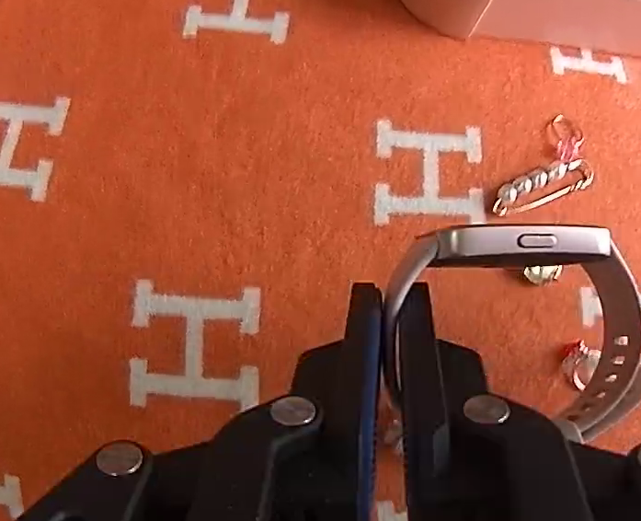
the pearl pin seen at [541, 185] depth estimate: 225 millimeters
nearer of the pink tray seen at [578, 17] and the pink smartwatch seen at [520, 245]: the pink smartwatch
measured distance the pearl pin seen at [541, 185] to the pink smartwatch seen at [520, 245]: 127 millimeters
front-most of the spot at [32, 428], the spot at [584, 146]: the spot at [32, 428]
